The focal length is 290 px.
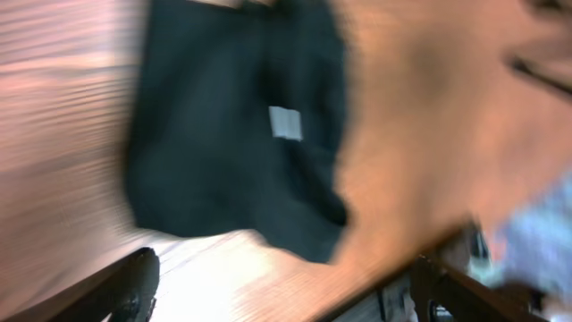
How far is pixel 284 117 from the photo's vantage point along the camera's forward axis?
0.886 feet

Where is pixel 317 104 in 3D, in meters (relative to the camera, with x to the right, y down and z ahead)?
(0.030, -0.055, 0.281)

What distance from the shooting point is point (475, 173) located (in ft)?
1.67

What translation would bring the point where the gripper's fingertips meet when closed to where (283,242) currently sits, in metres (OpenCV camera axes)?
(-0.002, 0.041, 0.174)

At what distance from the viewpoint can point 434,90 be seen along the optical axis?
424 millimetres

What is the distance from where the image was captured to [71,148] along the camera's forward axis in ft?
0.75

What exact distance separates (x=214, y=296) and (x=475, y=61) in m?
0.51

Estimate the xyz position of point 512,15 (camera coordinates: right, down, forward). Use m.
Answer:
(0.381, -0.247, 0.486)

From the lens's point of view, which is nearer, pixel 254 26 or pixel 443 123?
pixel 254 26

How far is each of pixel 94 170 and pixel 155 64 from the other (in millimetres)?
102

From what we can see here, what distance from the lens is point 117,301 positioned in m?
0.07

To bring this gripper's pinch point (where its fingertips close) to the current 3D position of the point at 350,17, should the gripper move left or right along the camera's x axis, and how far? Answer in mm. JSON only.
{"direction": "right", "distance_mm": 75}

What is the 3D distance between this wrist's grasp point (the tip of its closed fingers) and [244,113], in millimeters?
183

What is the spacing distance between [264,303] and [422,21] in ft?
1.37

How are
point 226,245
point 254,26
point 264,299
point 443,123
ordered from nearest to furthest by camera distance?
point 254,26 < point 226,245 < point 264,299 < point 443,123

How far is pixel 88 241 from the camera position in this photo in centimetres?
24.6

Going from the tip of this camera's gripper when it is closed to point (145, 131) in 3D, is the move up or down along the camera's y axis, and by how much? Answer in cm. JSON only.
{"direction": "up", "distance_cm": 5.9}

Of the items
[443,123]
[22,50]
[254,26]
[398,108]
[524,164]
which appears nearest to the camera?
[22,50]

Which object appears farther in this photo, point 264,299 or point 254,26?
point 264,299

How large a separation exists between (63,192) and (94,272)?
0.07m

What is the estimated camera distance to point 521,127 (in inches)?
22.12

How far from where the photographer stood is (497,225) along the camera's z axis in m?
0.58

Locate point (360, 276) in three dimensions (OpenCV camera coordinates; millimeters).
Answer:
(106, 165, 415)

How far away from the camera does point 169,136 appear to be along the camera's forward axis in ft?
0.80

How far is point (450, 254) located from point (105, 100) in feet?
1.81

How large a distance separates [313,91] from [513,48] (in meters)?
0.46
